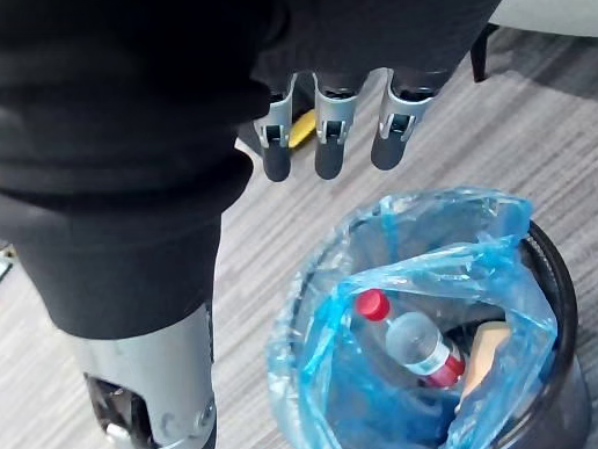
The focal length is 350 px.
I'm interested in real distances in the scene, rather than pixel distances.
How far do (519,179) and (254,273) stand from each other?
59.2 centimetres

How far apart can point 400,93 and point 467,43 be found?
2.6cm

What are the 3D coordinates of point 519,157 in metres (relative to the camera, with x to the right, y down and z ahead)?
(0.365, -0.111, 0.597)

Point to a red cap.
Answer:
(371, 305)

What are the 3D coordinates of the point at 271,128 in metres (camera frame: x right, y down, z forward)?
(-0.015, -0.053, 0.195)

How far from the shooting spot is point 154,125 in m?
0.044

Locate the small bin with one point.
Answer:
(556, 296)

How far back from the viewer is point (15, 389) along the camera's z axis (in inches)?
60.55

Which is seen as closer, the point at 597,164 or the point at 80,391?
the point at 597,164

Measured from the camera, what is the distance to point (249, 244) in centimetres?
98.0

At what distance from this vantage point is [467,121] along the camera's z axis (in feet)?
2.354

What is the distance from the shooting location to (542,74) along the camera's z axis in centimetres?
66.3

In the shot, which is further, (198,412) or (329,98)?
(329,98)

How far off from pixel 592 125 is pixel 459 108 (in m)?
0.252

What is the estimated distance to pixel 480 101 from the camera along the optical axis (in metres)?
0.728

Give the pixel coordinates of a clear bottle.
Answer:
[422, 350]

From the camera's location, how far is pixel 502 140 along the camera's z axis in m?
0.638

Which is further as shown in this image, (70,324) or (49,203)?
(70,324)

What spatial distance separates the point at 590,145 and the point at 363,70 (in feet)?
2.061

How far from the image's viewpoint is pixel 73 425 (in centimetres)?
101.1
